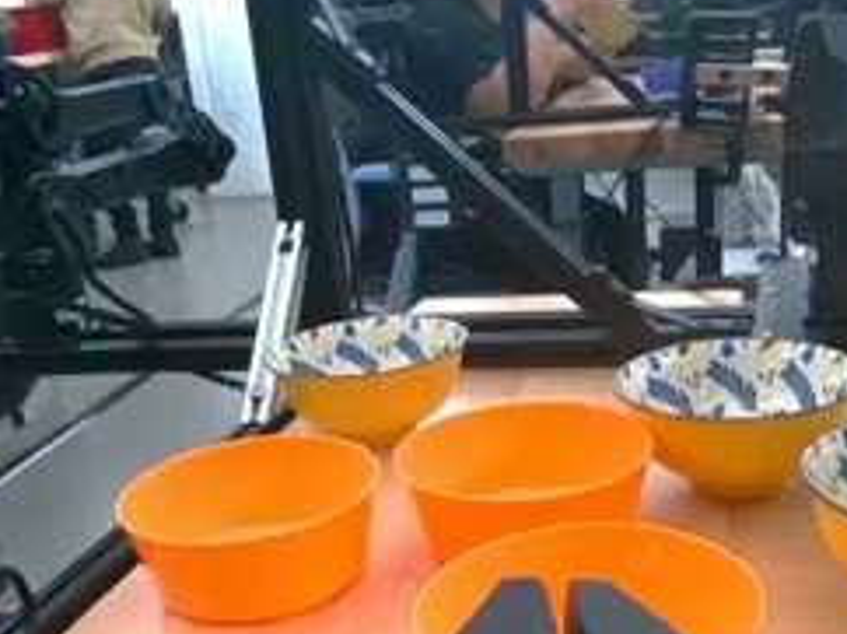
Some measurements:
(1) To blur out the orange mini bowl near (253, 502) for privacy, which half of the image should I blur, right or left?
(1) left (2) right
Solution: (1) left
(2) Suppose you stand behind the camera facing the same way. Which shoulder, right or left, is the orange mini bowl near (253, 502) farther from?
(1) right (2) left
Solution: (1) right
